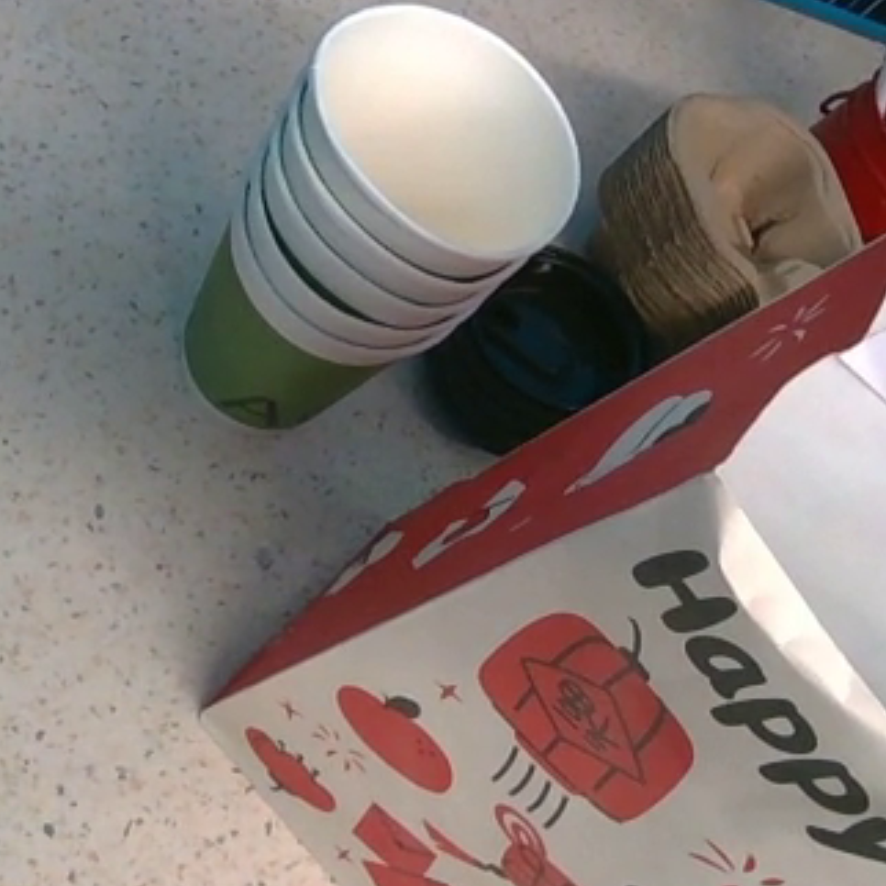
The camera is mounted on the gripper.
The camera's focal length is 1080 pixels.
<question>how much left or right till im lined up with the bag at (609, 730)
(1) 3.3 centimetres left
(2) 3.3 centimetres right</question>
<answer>(2)</answer>
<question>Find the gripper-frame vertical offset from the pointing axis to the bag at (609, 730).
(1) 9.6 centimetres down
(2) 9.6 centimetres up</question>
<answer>(1)</answer>
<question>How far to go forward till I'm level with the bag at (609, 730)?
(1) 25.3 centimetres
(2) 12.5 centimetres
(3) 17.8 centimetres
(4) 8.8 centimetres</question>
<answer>(4)</answer>
